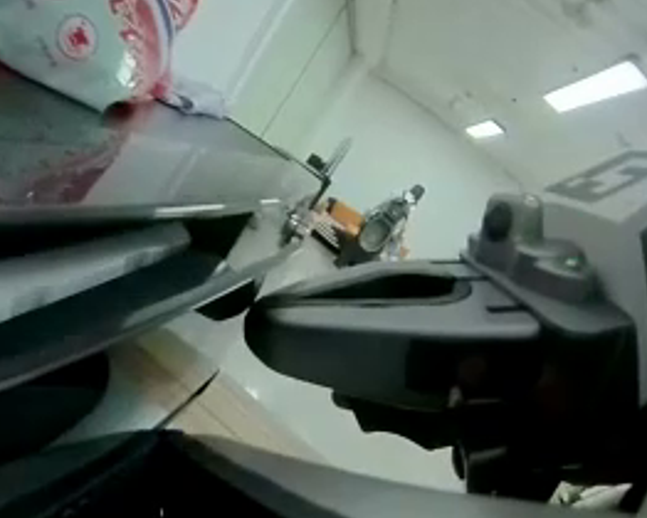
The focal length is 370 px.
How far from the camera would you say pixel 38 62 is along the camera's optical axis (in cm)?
13.7

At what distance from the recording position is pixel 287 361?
0.14 metres

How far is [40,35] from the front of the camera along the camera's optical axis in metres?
0.13

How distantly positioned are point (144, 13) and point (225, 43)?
65.99 inches

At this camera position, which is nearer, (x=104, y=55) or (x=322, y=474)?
(x=322, y=474)

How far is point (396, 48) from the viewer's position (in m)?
4.65

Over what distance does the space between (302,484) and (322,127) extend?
572.9 centimetres

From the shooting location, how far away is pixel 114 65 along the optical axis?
0.17m

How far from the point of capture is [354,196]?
219.61 inches

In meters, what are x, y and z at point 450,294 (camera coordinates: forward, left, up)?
(0.160, -0.051, -0.014)

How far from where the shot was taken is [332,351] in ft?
0.46

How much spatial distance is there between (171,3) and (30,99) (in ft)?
0.52

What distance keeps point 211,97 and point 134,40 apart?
0.796 feet

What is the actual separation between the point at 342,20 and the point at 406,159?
225.0 centimetres

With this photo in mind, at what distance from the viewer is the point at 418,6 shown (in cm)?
348.3

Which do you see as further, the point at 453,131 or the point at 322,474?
the point at 453,131

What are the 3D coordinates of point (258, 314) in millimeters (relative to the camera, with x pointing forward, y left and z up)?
(147, 25, -22)

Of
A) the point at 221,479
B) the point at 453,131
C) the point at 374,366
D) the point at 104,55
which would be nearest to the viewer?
the point at 221,479

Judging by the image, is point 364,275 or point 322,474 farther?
point 364,275

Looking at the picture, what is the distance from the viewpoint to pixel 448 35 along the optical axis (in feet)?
12.15

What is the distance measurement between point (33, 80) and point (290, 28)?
295.8 centimetres

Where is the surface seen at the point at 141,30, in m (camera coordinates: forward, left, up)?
(0.188, 0.098, 0.144)

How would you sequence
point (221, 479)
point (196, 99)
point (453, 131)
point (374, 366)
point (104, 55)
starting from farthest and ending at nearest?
point (453, 131) → point (196, 99) → point (104, 55) → point (374, 366) → point (221, 479)
